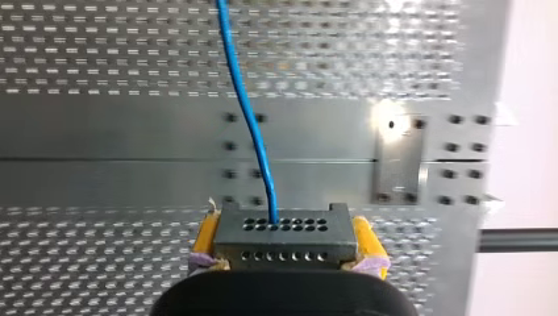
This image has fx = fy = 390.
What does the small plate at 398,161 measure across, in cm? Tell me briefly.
About 5.0 centimeters.
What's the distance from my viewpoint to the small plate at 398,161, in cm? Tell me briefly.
Estimated at 43.5 centimeters.
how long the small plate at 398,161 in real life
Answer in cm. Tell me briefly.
11.3 centimeters, roughly.
